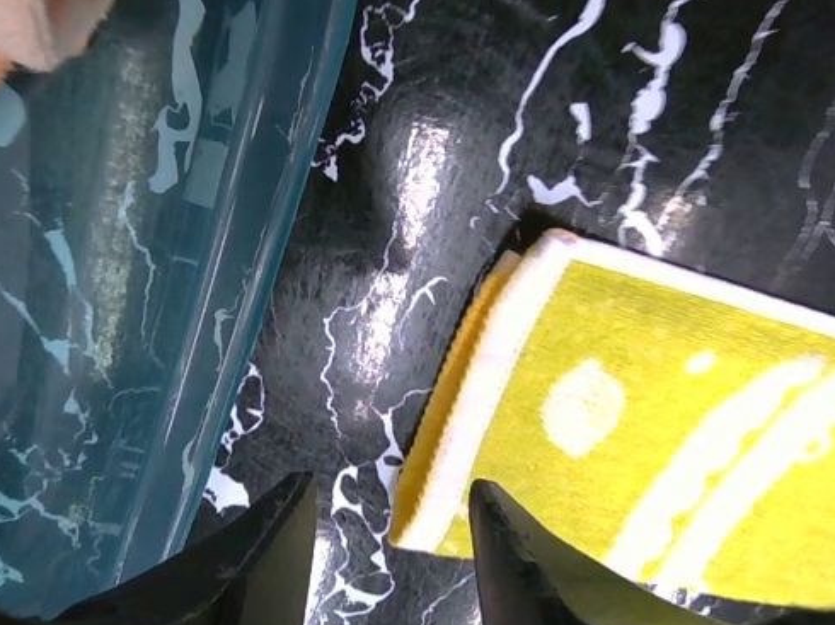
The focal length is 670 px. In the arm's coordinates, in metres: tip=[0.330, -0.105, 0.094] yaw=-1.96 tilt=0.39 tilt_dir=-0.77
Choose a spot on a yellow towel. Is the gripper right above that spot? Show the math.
Yellow towel: at (723, 438)
Spot straight below the gripper: (359, 349)
Offset right in the picture ≈ 0.137 m
Offset up in the picture ≈ -0.042 m
Picture right, in the arm's axes = (cos(yaw), sin(yaw)) = (cos(-1.96), sin(-1.96)) = (-0.379, -0.925)
Picture up, in the arm's axes = (-sin(yaw), cos(yaw)) = (0.925, -0.379)
Move = offset right · picture right + offset up · picture up = 0.137 · (-0.379, -0.925) + (-0.042) · (0.925, -0.379) = (-0.091, -0.111) m
Target = tip + move = (0.330, -0.105) + (-0.091, -0.111) = (0.239, -0.216) m
Length of the move = √((-0.091)² + (-0.111)²) = 0.144 m
Lined up (within 0.02 m)? 0.144 ≥ 0.02, so no
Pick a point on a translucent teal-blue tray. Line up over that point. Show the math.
Translucent teal-blue tray: at (63, 280)
Spot straight below the gripper: (359, 349)
Offset right in the picture ≈ -0.088 m
Offset up in the picture ≈ 0.027 m
Picture right, in the arm's axes = (cos(yaw), sin(yaw)) = (cos(-1.96), sin(-1.96)) = (-0.379, -0.925)
Picture up, in the arm's axes = (-sin(yaw), cos(yaw)) = (0.925, -0.379)
Move = offset right · picture right + offset up · picture up = -0.088 · (-0.379, -0.925) + 0.027 · (0.925, -0.379) = (0.058, 0.071) m
Target = tip + move = (0.330, -0.105) + (0.058, 0.071) = (0.388, -0.034) m
Length of the move = √(0.058² + 0.071²) = 0.092 m
Lined up already (within 0.02 m)? 0.092 ≥ 0.02, so no
